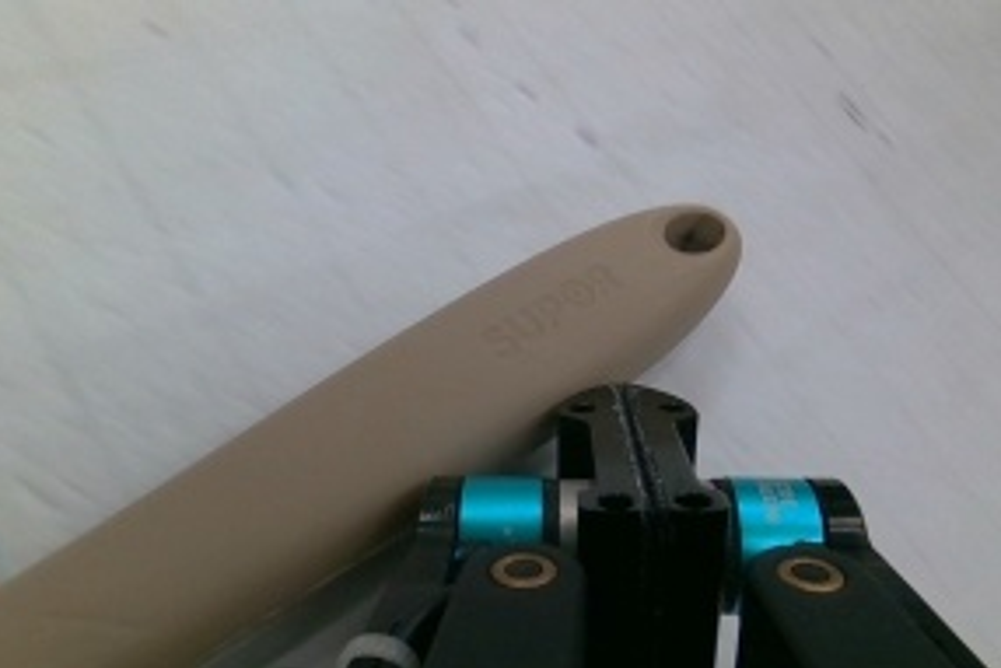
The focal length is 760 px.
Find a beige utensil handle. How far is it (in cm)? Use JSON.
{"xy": [215, 550], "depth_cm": 7.5}
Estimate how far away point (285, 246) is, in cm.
11.4
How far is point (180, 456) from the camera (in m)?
0.097
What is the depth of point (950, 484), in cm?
14.0
